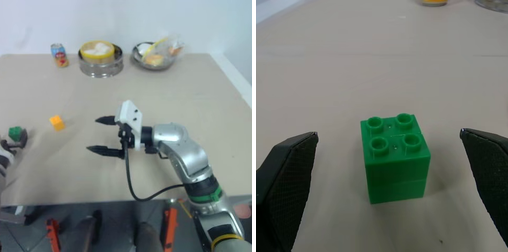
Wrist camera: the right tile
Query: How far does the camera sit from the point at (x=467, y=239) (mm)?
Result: 105 millimetres
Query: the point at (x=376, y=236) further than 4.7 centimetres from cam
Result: Yes
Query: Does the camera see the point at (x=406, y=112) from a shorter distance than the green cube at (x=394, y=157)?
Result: No
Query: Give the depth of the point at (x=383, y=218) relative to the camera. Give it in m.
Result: 0.114 metres
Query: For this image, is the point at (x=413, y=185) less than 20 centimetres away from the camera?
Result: Yes
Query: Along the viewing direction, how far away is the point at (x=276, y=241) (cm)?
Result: 6.0 centimetres
